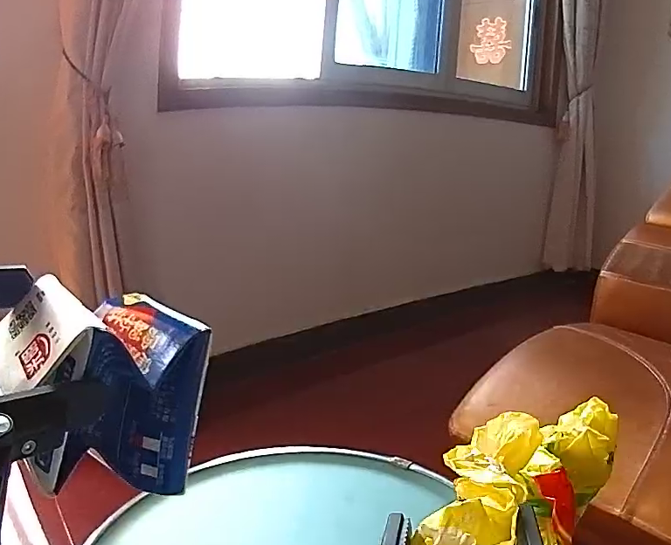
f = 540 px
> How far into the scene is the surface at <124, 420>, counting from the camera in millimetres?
193
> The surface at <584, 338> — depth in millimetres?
1000
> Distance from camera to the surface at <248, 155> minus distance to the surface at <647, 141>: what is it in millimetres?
-756
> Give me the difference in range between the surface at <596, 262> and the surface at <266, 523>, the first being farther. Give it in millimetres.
2312
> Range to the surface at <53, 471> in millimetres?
166
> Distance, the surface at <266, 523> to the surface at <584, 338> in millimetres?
881
